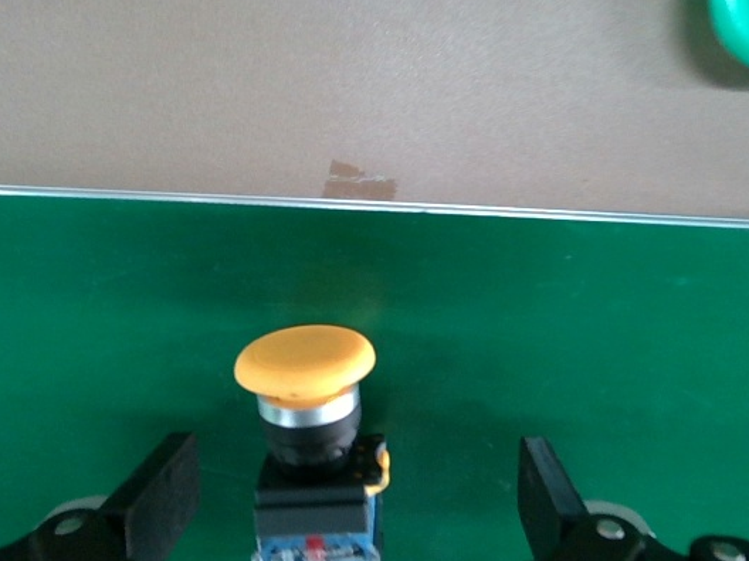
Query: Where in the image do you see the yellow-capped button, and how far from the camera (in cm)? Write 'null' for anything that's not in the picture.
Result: (308,454), 14.4 centimetres
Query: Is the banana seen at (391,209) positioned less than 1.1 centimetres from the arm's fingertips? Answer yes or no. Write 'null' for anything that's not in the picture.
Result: null
